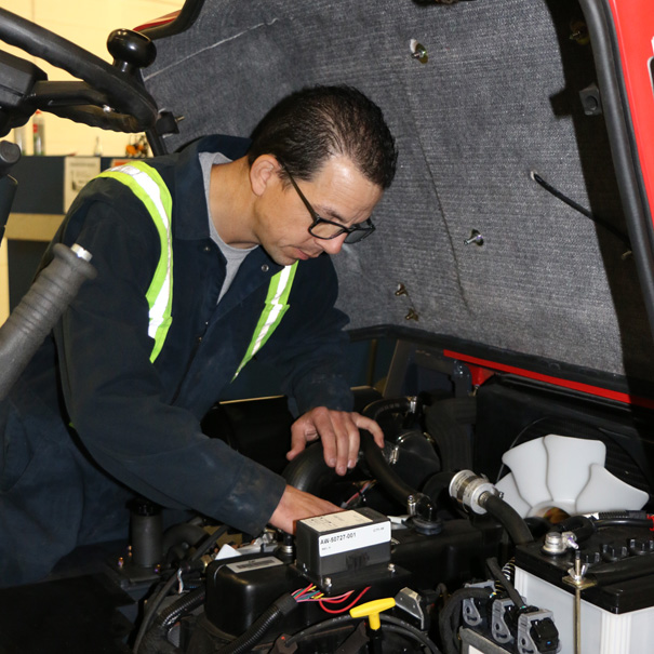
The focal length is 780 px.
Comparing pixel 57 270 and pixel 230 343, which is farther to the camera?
pixel 230 343

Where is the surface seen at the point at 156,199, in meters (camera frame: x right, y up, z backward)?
(-0.31, 0.23, -1.42)

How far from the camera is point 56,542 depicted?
1447mm

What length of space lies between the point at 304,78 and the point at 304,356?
60cm

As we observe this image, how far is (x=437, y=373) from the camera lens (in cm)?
174

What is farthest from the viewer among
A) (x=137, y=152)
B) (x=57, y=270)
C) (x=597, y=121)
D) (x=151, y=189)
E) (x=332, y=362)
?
(x=137, y=152)

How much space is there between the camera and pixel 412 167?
57.2 inches

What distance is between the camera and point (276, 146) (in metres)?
1.44

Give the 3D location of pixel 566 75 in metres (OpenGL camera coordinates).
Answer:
(0.32, 0.33, -1.03)

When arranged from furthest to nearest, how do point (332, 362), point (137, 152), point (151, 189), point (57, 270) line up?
point (137, 152)
point (332, 362)
point (151, 189)
point (57, 270)

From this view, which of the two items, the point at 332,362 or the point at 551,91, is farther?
the point at 332,362

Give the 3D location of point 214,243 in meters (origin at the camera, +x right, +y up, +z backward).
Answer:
(-0.22, 0.16, -1.51)

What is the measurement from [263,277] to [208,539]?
0.57m

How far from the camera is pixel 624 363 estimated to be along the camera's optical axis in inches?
50.3

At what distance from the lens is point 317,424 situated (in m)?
1.44

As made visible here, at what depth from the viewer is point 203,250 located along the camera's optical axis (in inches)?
58.6

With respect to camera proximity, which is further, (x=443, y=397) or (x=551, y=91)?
(x=443, y=397)

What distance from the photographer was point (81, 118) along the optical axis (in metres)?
0.90

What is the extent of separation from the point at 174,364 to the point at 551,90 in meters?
0.84

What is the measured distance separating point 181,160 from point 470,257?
58cm

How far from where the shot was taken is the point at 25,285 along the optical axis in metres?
3.86

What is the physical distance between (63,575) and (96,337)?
0.53 meters

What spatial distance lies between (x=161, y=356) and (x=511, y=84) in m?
0.79
